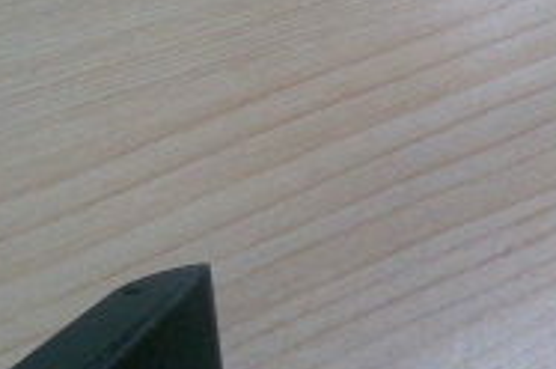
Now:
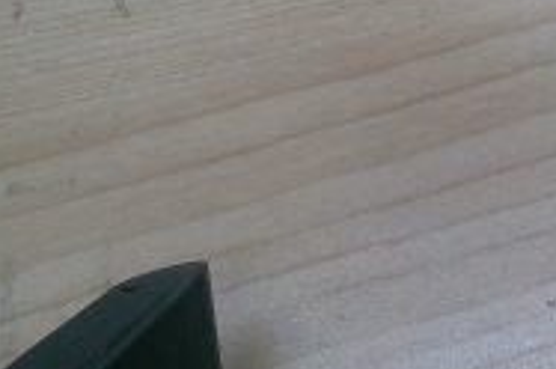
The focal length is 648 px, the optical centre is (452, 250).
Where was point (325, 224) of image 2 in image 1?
[10, 320]
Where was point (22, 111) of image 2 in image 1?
out of view
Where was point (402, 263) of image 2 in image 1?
hidden
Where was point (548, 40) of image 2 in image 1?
[220, 130]
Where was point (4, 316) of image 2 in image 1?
out of view
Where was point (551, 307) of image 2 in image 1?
hidden
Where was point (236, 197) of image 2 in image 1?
out of view
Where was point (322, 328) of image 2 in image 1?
out of view
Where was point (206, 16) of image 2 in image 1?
out of view
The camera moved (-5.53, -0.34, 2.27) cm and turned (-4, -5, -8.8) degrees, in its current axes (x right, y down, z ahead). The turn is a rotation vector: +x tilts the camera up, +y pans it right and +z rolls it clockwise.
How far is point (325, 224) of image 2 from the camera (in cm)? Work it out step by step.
Same point in image 1: (10, 320)
Lens distortion: small
Without the rotation = (10, 320) rotated by (4, 5, 8.8) degrees = (87, 212)
Disparity in x = 87 - 325 = -238 px
Pixels from centre = 87 - 452 = -365 px
Depth = (focal length × move right - pixels from centre × move ahead) / disparity = (648 × (-5.53) - (-365) × 2.27) / (-238) = (-3583.44 - (-828.55)) / (-238) = -2754.89 / (-238) = 11.6 cm
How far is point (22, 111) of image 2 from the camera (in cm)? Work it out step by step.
Same point in image 1: out of view, so can't triangulate
Depth ≈ 12.4 cm
